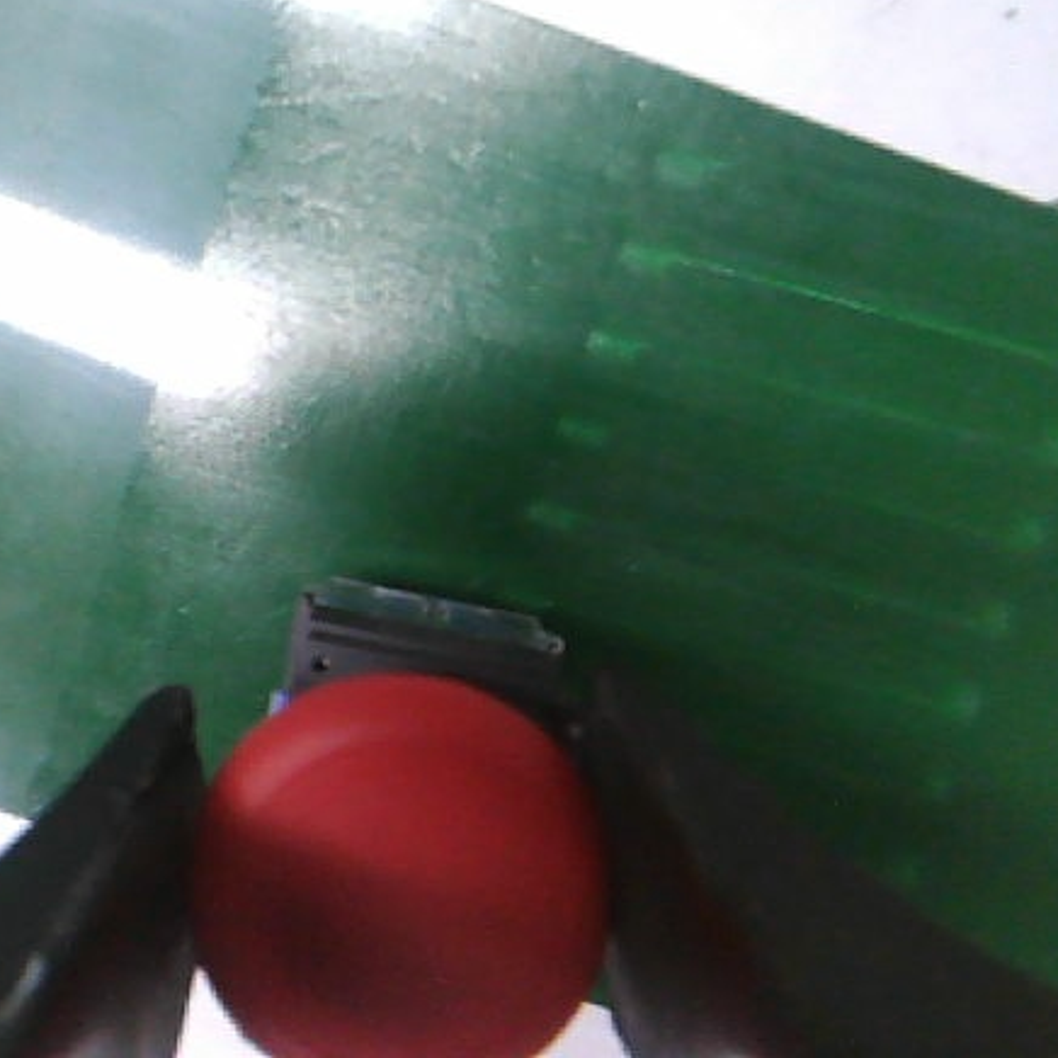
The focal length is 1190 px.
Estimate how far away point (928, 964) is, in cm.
6.7
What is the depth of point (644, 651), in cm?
19.7
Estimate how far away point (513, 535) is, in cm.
19.6
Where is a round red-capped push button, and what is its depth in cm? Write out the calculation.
Pixel: (401, 894)
Opposite edges: (197, 865), (603, 865)
Size in pixels = 603 − 197 = 406 px
Actual size ≈ 3.3 cm
Depth = focal length × actual size / size in pixels = 1190 × 3.3 / 406 = 9.7 cm
